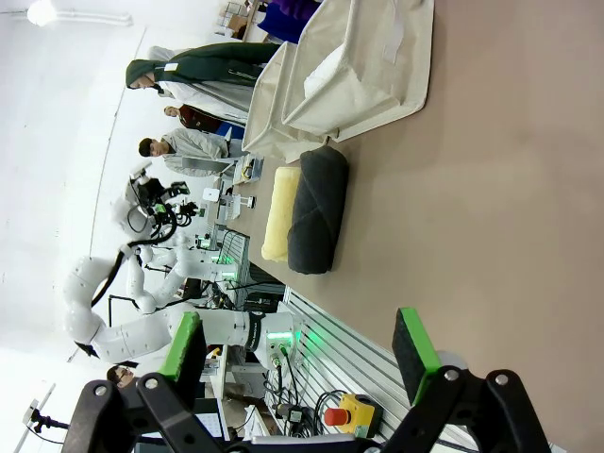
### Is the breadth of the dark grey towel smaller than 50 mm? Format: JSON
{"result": false}

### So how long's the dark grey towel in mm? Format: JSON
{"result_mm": 217}

